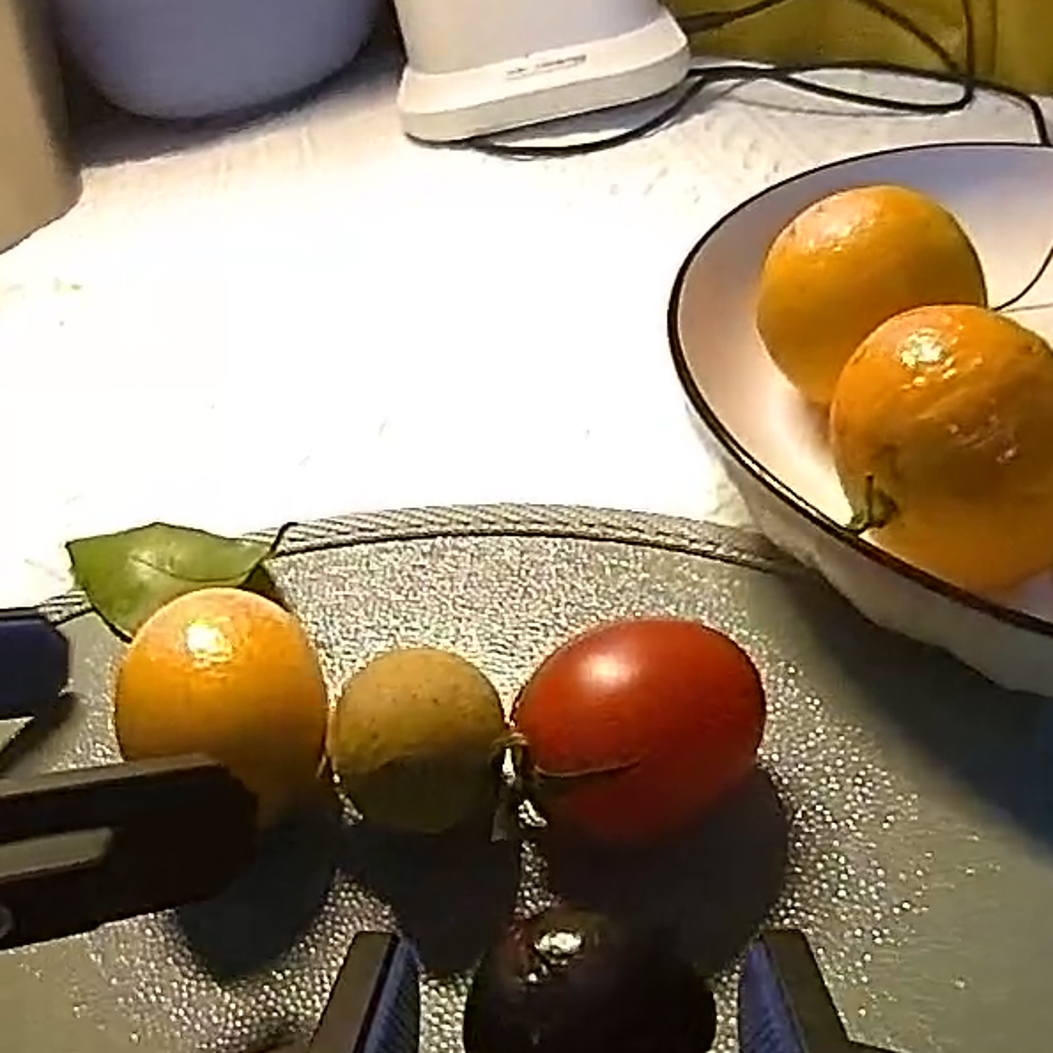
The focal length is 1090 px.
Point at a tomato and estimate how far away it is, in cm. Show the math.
Location: (643, 719)
Edge pixels: (525, 754), (765, 703)
Size in the image = √((765 - 525)² + (754 - 703)²) = 245 px
True size ≈ 3.1 cm
Depth = focal length × true size / size in the image = 1090 × 3.1 / 245 = 13.8 cm
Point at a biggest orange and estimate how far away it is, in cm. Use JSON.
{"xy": [967, 439], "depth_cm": 13.8}
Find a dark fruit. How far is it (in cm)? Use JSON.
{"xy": [584, 1014], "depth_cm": 11.0}
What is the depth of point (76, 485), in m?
0.225
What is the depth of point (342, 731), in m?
0.139
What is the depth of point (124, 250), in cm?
30.5
